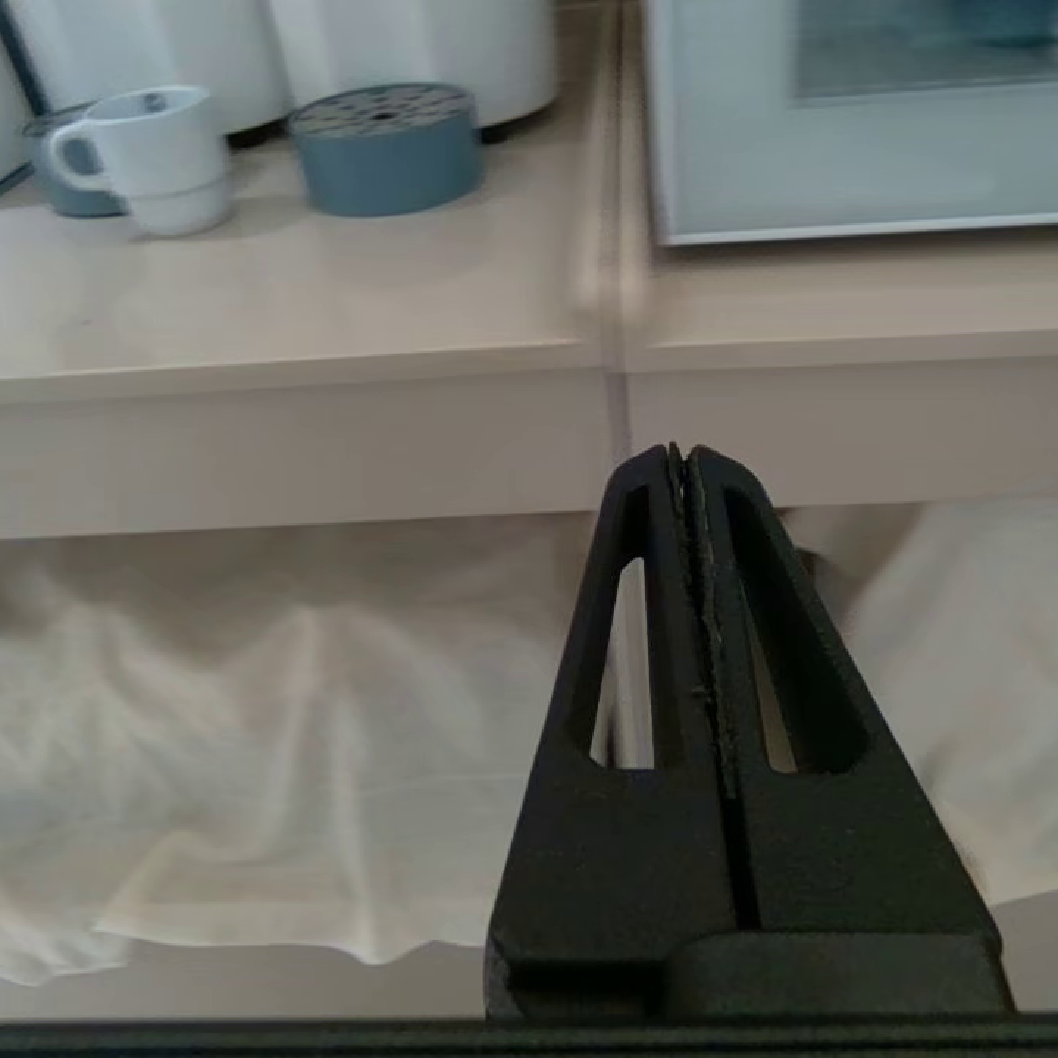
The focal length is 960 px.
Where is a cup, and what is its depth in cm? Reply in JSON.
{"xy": [150, 130], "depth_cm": 54.8}
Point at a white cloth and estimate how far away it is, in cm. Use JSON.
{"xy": [169, 739], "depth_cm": 75.1}
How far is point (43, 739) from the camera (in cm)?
76.6
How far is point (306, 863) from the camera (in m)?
0.752
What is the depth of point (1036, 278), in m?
0.463
